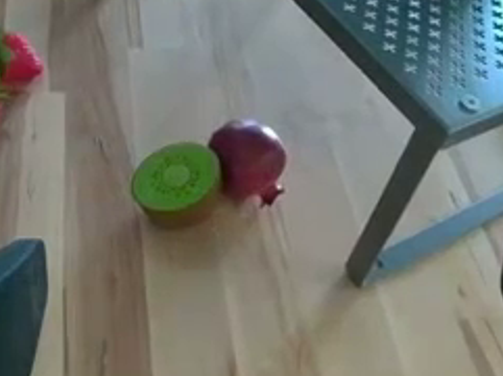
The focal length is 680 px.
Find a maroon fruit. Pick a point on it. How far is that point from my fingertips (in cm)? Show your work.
Where the fingertips would meet: at (289, 257), depth ≈ 10.9 cm
Maroon fruit: at (253, 159), depth ≈ 39.4 cm
Ahead = object depth - fingertip depth = 39.4 - 10.9 = 28.5 cm
Right of the fingertips ≈ 0.7 cm
Down from the fingertips ≈ -0.8 cm
Distance = √(ahead² + right² + down²) = √(28.5² + 0.7² + (-0.8)²) = 28.5 cm
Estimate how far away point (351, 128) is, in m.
0.478
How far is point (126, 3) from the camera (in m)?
0.527
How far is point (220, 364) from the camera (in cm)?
34.5
